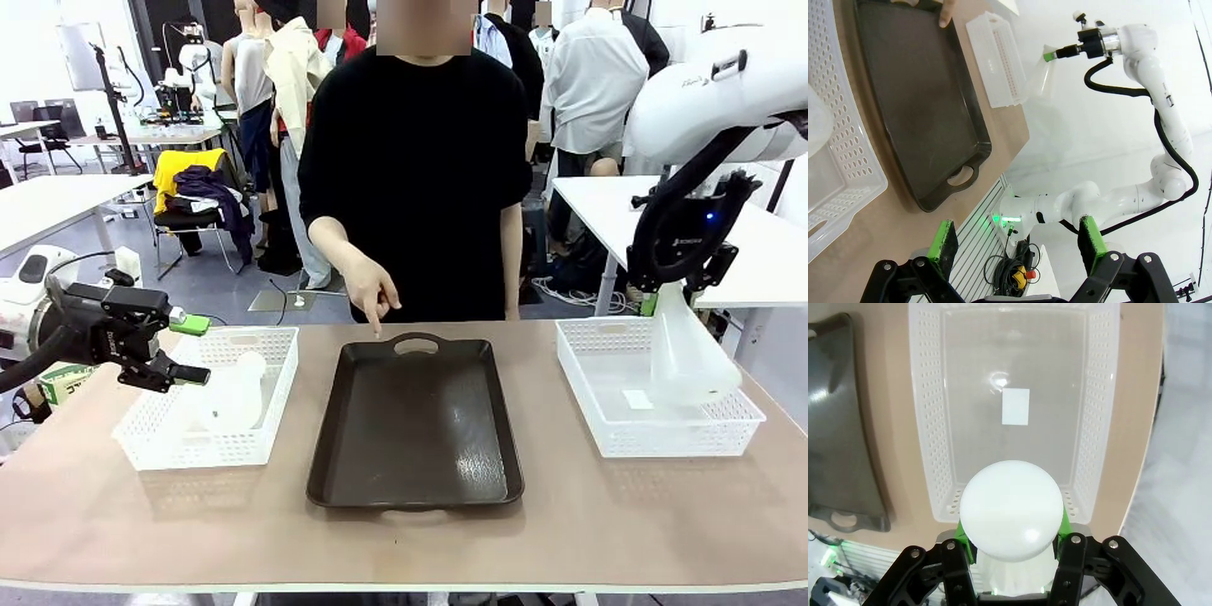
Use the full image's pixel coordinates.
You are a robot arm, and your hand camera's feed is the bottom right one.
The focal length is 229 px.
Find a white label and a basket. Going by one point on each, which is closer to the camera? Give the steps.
White label: at (1016, 406), depth ≈ 30.0 cm
Basket: at (932, 429), depth ≈ 26.1 cm
Comparison: 26.1 < 30.0
Closer to the camera: basket
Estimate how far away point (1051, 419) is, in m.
0.307
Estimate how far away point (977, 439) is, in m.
0.321
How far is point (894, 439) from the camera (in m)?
0.324
